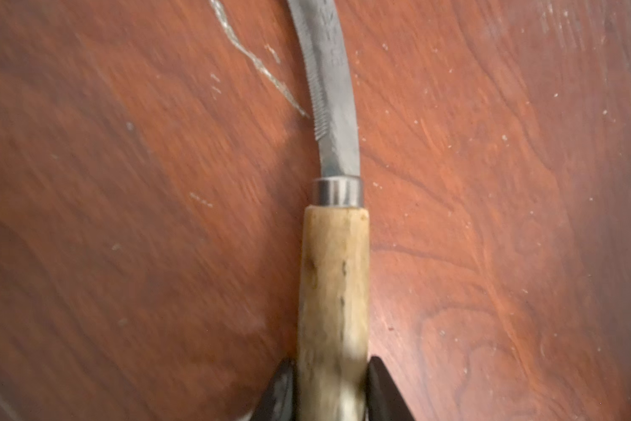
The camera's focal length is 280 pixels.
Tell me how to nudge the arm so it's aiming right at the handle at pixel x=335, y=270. Right by 0.0 cm, up by 3.6 cm.
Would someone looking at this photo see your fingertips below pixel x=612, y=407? No.
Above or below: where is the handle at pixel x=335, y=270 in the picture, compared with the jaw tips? Above.
